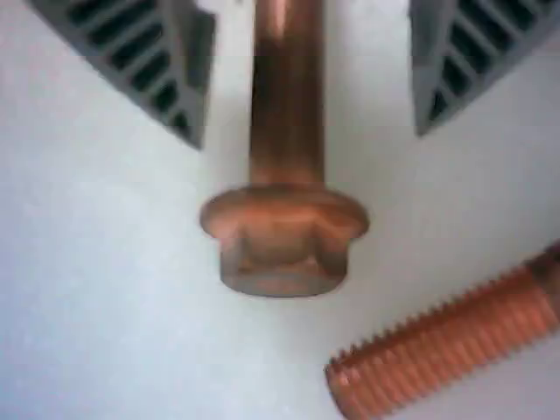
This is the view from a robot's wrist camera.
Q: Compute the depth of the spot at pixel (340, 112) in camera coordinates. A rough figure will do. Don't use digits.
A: one hundred thirty-four millimetres
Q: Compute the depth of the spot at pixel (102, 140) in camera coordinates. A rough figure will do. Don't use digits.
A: one hundred twenty-six millimetres
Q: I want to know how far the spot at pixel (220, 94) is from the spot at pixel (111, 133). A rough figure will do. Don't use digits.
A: thirty-six millimetres
